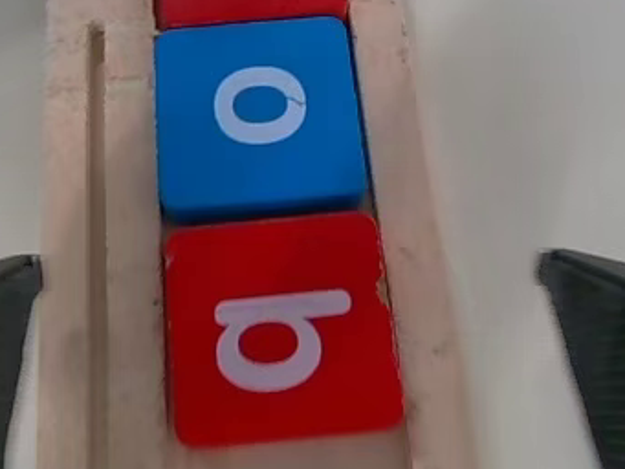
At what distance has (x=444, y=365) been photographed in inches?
4.26

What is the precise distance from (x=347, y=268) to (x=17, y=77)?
74mm

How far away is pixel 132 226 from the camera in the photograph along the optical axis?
0.114 m

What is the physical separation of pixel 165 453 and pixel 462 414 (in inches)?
1.70

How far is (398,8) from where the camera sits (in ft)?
0.422

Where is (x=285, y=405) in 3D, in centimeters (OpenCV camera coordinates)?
(-0.4, 2.4, 10.0)

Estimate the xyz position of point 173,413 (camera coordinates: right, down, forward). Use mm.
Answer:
(-20, 26, 104)

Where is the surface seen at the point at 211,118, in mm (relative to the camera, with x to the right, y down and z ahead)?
(-16, -18, 114)

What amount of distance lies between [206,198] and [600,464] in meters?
0.064

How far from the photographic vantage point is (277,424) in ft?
0.326

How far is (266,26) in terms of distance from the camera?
0.119 m

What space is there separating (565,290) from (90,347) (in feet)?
0.226

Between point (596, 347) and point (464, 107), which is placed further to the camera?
point (464, 107)

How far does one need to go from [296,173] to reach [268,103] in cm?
1.3

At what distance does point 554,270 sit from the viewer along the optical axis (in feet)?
0.342

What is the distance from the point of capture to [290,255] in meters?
0.106

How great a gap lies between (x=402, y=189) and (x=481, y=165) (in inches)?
0.64

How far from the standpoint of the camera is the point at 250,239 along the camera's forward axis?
10.6cm

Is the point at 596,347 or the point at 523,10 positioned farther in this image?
the point at 523,10

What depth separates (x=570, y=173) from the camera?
0.123 metres
